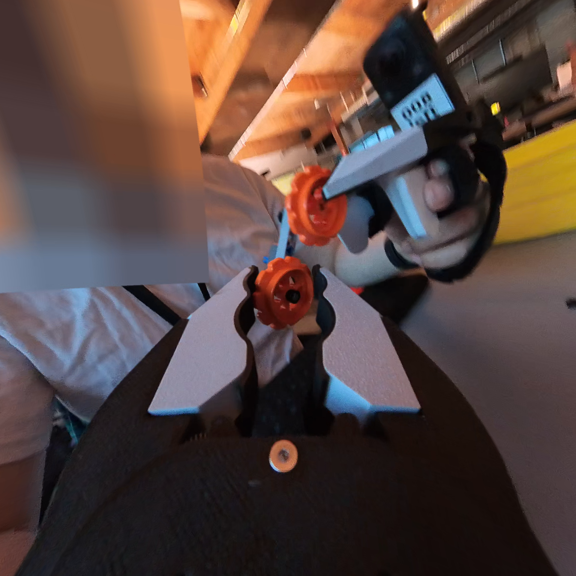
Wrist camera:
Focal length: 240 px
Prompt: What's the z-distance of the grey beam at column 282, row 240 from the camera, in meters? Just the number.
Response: 0.15

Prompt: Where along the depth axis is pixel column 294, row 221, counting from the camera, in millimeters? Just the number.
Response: 120

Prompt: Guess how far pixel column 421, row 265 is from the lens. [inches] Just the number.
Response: 8

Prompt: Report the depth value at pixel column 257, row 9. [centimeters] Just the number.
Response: 262

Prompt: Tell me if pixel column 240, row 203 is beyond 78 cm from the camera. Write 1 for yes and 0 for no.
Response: 0

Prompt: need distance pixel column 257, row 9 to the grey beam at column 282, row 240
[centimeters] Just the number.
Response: 390

